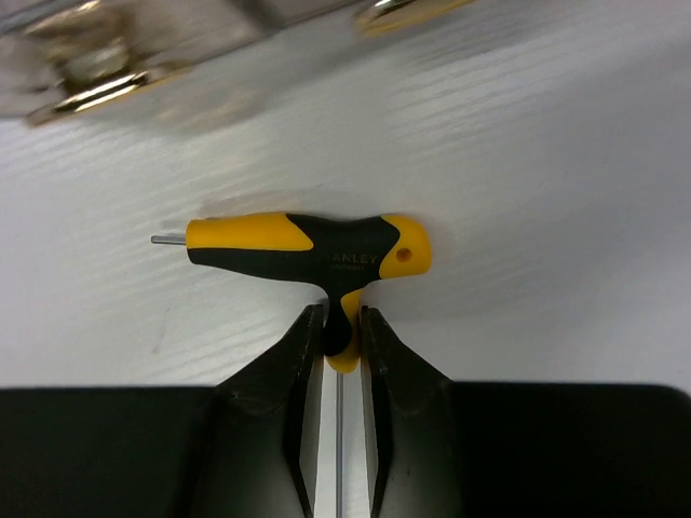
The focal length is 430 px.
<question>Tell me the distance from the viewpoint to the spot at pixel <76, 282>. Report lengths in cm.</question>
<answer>14.8</answer>
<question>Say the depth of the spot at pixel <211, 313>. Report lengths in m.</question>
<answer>0.150</answer>
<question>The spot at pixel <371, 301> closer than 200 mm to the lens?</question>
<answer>yes</answer>
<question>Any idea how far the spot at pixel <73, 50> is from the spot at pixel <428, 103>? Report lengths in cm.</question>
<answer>10.6</answer>
